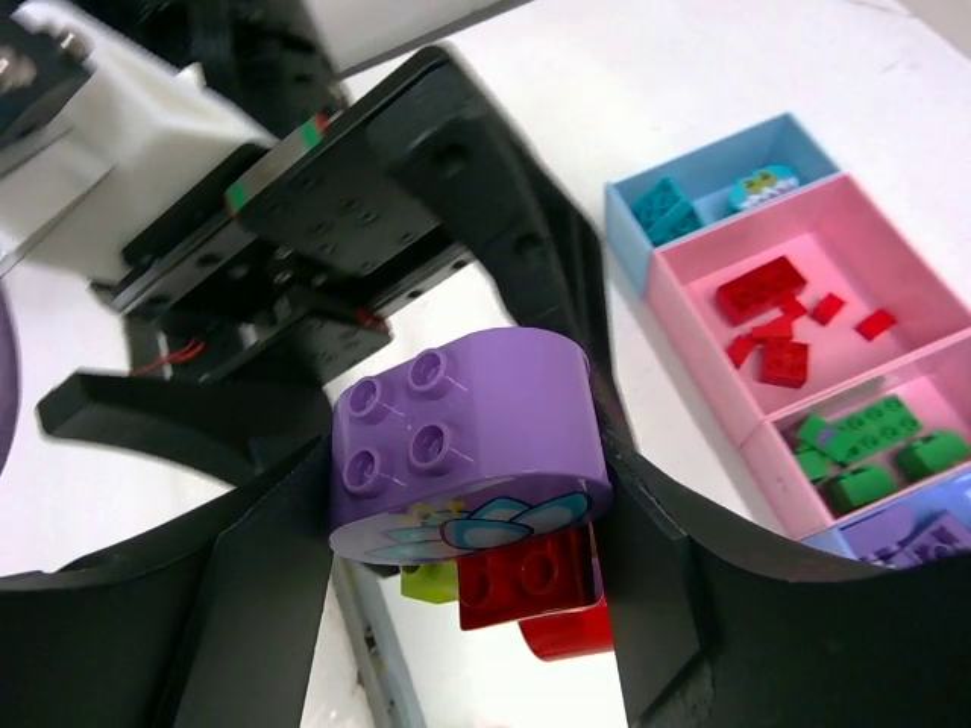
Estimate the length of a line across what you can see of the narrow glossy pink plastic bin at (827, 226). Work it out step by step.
True size ≈ 17.7 cm
Opposite edges: (682, 356), (904, 241)
Apparent size = √((904 - 682)² + (356 - 241)²) = 250 px
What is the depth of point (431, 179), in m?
0.124
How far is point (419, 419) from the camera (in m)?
0.116
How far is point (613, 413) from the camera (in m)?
0.168
